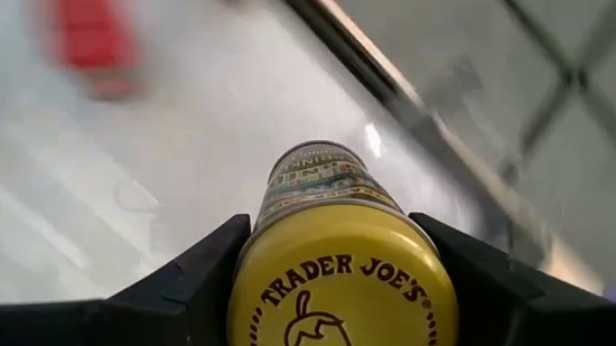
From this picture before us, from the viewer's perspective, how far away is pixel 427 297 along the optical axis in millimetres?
70

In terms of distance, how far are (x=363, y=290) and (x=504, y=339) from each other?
0.083 feet

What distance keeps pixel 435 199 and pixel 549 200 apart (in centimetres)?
149.1

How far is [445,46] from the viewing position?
4.901 feet

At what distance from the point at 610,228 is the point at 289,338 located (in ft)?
6.959

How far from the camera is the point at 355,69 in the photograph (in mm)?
379

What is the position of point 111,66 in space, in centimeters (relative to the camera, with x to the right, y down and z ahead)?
(-13.5, -7.3, 24.3)

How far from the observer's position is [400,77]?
39.2 centimetres

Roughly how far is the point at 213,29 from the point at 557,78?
1.819 metres

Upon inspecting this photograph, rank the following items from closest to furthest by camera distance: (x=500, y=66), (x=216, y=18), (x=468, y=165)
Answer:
1. (x=216, y=18)
2. (x=468, y=165)
3. (x=500, y=66)

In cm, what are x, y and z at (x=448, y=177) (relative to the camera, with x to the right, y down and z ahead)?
(15.3, 0.5, 40.3)

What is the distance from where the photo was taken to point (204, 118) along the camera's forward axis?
0.334m

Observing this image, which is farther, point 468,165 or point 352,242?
point 468,165

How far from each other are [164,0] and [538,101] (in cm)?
172.9

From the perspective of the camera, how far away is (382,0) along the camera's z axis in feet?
4.672

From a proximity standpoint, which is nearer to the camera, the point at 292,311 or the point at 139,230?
the point at 292,311

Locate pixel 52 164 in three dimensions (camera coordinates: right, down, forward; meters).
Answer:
(-0.213, -0.007, 0.294)

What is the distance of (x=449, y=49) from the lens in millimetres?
1499

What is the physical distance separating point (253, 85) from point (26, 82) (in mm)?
192

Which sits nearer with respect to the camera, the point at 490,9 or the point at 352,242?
the point at 352,242

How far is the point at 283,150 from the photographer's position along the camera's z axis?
1.157 feet

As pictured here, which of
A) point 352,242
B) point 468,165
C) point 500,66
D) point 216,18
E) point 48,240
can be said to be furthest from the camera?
point 500,66

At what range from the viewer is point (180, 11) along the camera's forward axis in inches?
13.25
